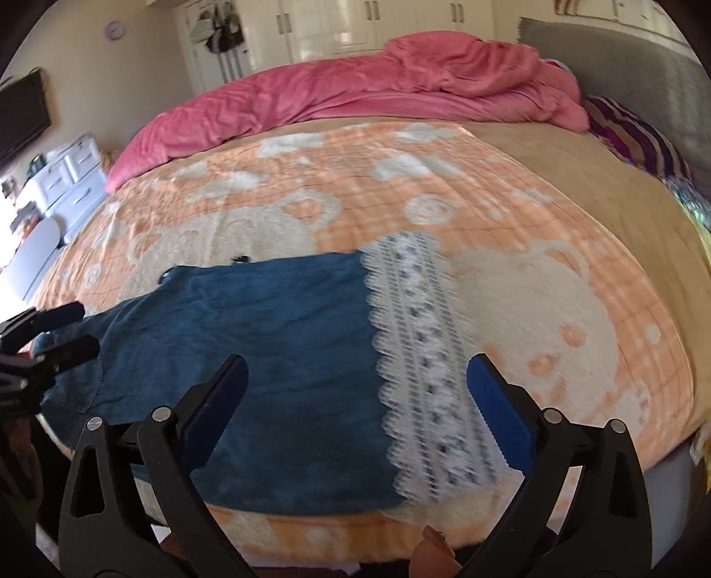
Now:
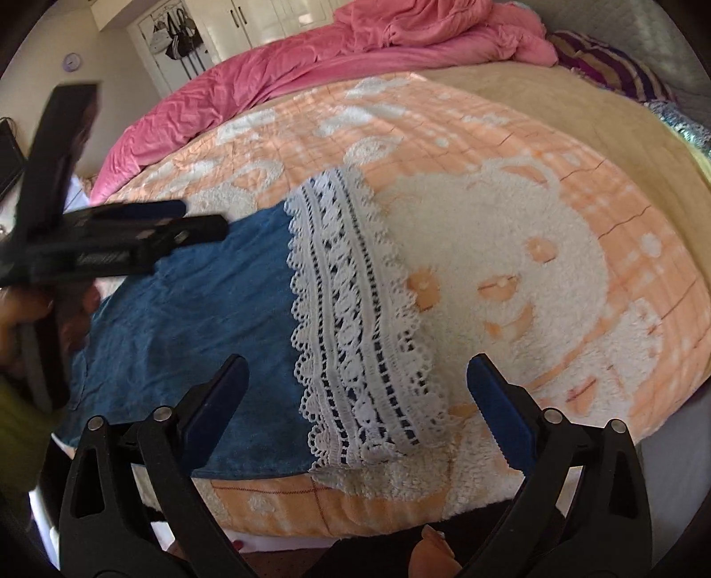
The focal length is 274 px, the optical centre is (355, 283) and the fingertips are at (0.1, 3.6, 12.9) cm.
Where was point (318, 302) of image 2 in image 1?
[408, 366]
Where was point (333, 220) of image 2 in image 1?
[417, 288]
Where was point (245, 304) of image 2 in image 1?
[319, 352]
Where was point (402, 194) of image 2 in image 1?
[467, 268]
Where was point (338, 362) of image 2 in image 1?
[430, 421]
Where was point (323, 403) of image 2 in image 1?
[413, 453]
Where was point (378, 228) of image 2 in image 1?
[459, 304]
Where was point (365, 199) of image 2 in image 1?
[446, 273]
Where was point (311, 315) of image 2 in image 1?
[402, 377]
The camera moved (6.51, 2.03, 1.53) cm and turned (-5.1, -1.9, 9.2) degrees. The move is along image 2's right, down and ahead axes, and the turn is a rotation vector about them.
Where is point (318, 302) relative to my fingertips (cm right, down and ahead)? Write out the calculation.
Same point in image 1: (408, 366)
Lens distortion: small
Corrected for the turn = (408, 366) rotated by (5.1, 1.9, -9.2) degrees = (427, 331)
Parallax in x = 427 − 318 = 109 px
Pixels from centre = 427 − 355 = 72 px
Depth = (focal length × move right − pixels from centre × move ahead) / parallax = (274 × 6.51 − 72 × 1.53) / 109 = (1783.74 − 110.16) / 109 = 1673.58 / 109 = 15.4 cm
Right of the camera = (x − centre x) × depth / focal length = (318 − 355) × 15.4 / 274 = -2.1 cm
Down from the camera = (y − centre y) × depth / focal length = (302 − 283) × 15.4 / 274 = 1.1 cm
Offset = (right, down, depth) − fingertips = (-2.1, 1.1, 15.4) − (0.1, 3.6, 12.9) = (-2.2, -2.5, 2.5) cm
Would closing now pinch that exact spot? no
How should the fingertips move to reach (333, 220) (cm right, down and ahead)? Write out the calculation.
Same point in image 1: (417, 288)
Lens distortion: small
Corrected for the turn = (417, 288) rotated by (5.1, 1.9, -9.2) degrees = (425, 253)
Parallax in x = 425 − 333 = 92 px
Pixels from centre = 425 − 355 = 70 px
Depth = (focal length × move right − pixels from centre × move ahead) / parallax = (274 × 6.51 − 70 × 1.53) / 92 = (1783.74 − 107.1) / 92 = 1676.64 / 92 = 18.2 cm
Right of the camera = (x − centre x) × depth / focal length = (333 − 355) × 18.2 / 274 = -1.5 cm
Down from the camera = (y − centre y) × depth / focal length = (220 − 283) × 18.2 / 274 = -4.2 cm
Offset = (right, down, depth) − fingertips = (-1.5, -4.2, 18.2) − (0.1, 3.6, 12.9) = (-1.6, -7.8, 5.3) cm
Would closing now pinch that exact spot? no
